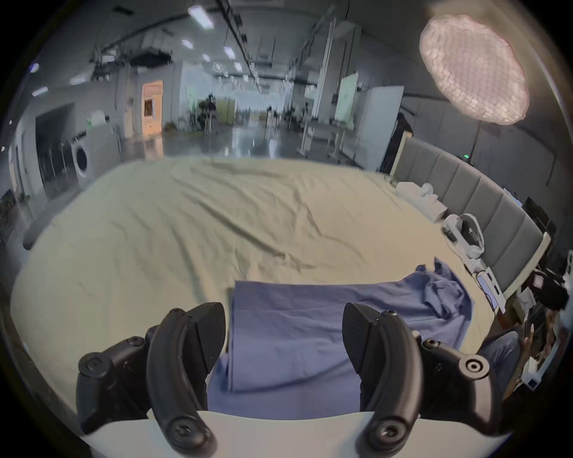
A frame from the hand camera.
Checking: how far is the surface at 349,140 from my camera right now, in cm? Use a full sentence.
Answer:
Looking through the camera, the surface at 349,140 is about 362.0 centimetres away.
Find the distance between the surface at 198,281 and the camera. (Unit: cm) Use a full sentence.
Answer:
In camera coordinates, the surface at 198,281 has a depth of 25.0 centimetres.
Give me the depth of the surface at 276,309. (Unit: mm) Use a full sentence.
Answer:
The estimated depth of the surface at 276,309 from the camera is 236 millimetres.
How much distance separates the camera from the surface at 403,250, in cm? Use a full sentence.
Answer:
The distance between the lens and the surface at 403,250 is 41.3 centimetres.
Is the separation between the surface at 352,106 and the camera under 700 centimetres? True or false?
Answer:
true
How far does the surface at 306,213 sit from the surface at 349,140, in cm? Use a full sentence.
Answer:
The straight-line distance between the surface at 349,140 and the surface at 306,213 is 408.9 centimetres.
